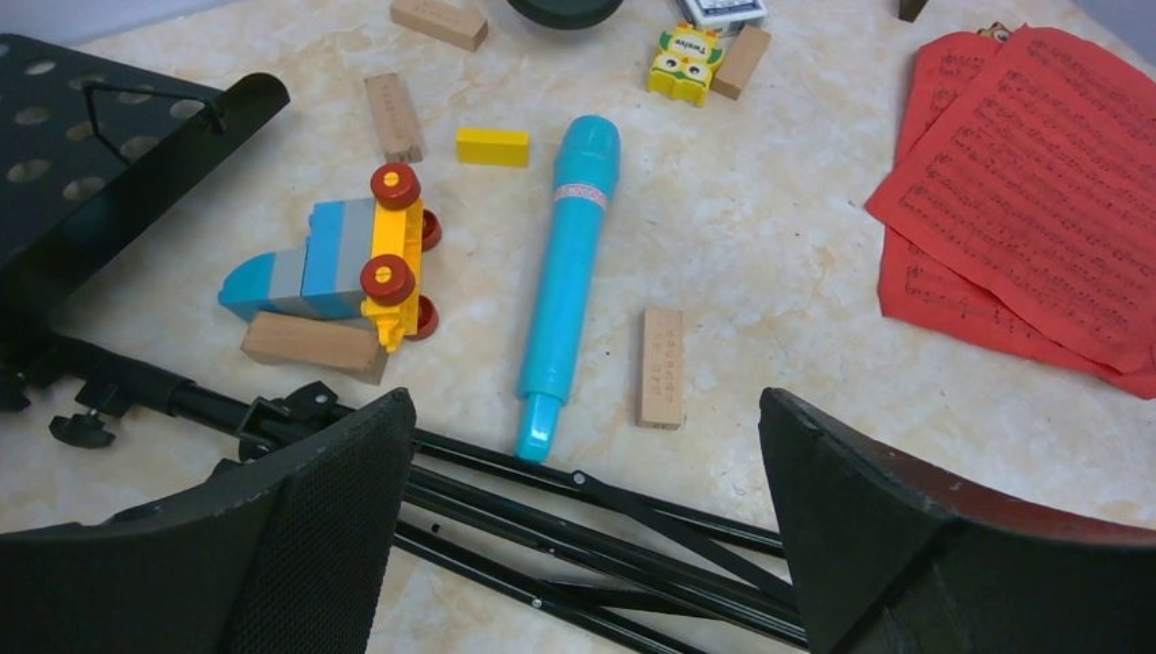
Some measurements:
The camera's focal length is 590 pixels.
(1) Which is it in the photo: is the colourful toy vehicle to the left or to the right of the wooden block @ (661, 365)?
Solution: left
(2) In this gripper camera view, is the wooden block @ (661, 365) narrow enough to fit between fingers that open to 4 centimeters? (yes/no)
Solution: Yes
(3) The wooden block @ (661, 365) stays where it is. Does the colourful toy vehicle need to move up or down in the image to get there?
Solution: down
(4) To put the colourful toy vehicle where the blue microphone is, should it go right or left in the photo?
Solution: right
